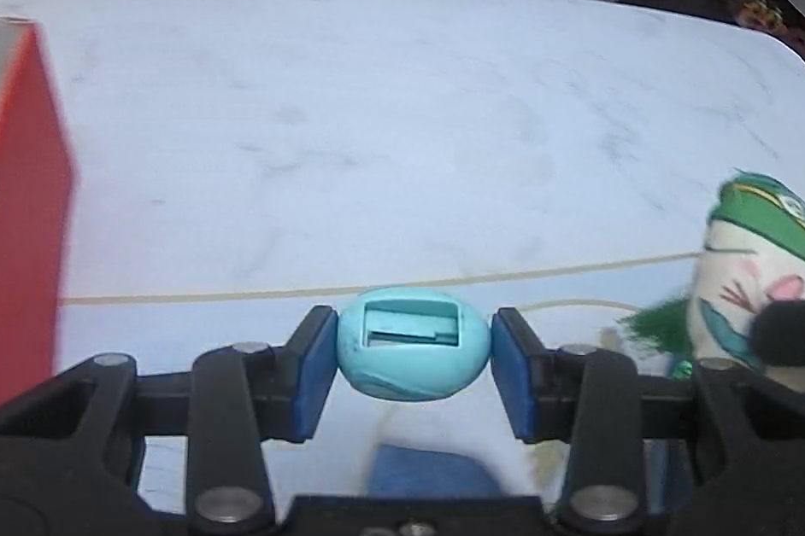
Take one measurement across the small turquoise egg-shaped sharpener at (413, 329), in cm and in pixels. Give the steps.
Actual span ≈ 2.7 cm
Edge pixels: (410, 401), (416, 289)
Span in pixels = √((416 - 410)² + (401 - 289)²) = 112 px
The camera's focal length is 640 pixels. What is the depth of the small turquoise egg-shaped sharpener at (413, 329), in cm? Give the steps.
Distance = focal length × actual span / span in pixels = 640 × 2.7 / 112 = 15.4 cm
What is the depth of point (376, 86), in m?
0.437
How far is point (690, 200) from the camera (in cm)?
41.8
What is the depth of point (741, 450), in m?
0.064
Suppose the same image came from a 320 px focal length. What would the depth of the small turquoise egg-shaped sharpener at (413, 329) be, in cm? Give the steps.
Distance = focal length × actual span / span in pixels = 320 × 2.7 / 112 = 7.7 cm
